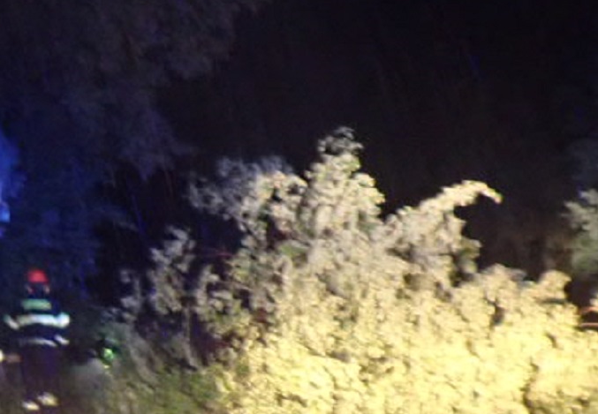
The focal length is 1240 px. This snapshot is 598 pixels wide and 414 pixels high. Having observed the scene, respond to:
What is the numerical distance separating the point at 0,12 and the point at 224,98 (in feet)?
11.3

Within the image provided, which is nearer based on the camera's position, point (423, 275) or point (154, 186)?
point (423, 275)

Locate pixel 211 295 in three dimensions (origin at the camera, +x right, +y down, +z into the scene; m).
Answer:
(-0.69, 0.70, 9.82)

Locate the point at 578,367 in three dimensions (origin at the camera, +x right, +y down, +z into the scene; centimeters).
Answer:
(187, 108, 824)

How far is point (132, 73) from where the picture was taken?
1570 centimetres

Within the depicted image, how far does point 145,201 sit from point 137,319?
841 cm

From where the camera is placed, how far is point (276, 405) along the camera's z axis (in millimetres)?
8808

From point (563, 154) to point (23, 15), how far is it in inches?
286

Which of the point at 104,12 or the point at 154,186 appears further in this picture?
the point at 154,186

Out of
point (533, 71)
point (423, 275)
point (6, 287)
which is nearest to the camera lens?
point (423, 275)

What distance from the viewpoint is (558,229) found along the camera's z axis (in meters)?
15.3

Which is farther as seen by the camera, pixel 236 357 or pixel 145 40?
pixel 145 40

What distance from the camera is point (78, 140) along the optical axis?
16.0 metres

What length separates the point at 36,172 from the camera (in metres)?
15.9

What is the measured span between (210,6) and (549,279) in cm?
783

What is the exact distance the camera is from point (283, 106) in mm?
18226

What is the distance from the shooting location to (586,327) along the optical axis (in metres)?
8.61

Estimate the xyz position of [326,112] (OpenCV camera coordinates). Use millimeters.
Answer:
(402, -1374, 18126)

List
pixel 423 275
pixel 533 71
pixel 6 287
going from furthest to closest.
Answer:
1. pixel 533 71
2. pixel 6 287
3. pixel 423 275

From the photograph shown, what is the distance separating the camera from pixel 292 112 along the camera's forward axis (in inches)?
714

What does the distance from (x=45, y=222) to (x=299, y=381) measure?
273 inches

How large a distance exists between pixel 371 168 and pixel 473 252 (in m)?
8.65

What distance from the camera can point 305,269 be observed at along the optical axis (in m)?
9.18
